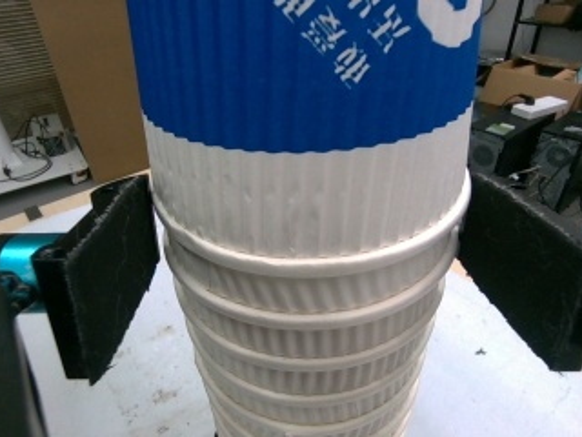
Operator: Depth reading at point (535, 288)?
Robot: about 7.9 centimeters
Operator: In this image, which is closer: point (342, 385) or point (99, 383)?
Robot: point (342, 385)
Operator: For this image, determine the depth of point (493, 35).
Robot: about 310.1 centimeters
Operator: Range to point (308, 301)?
Robot: about 7.0 centimeters
Operator: Estimate the distance from the camera to point (390, 361).
Robot: about 8.6 centimeters
